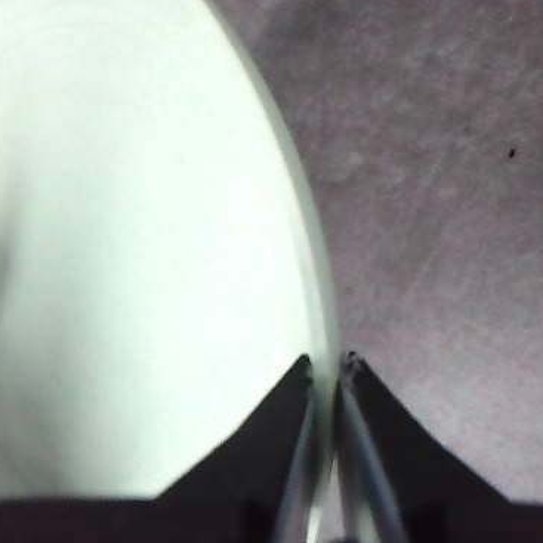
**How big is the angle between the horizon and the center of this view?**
65°

